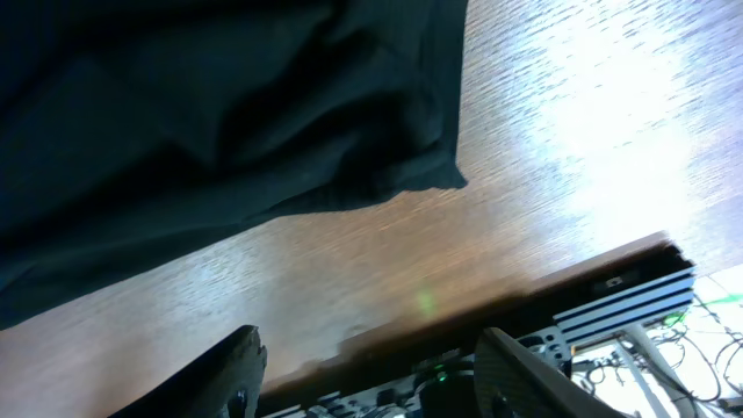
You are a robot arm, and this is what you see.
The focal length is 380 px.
gripper to the black fabric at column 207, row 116: go left or go right? Return JSON. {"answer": "left"}
If the hand keeps moving straight where it points, how far until the fingertips are level with the black fabric, in mm? Roughly is fine. Return JSON. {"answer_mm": 100}
